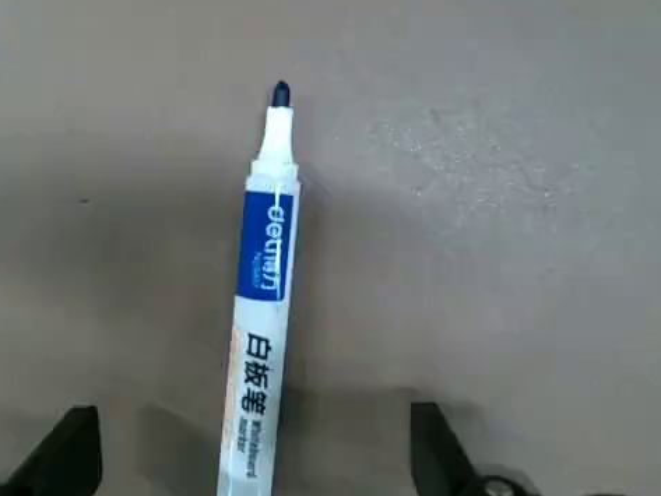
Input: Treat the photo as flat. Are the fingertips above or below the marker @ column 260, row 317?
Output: below
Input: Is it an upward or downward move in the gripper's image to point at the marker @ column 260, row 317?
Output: up
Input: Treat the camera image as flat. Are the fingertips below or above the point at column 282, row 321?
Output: below
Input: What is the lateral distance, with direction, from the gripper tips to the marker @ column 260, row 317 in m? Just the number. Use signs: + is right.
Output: 0.001
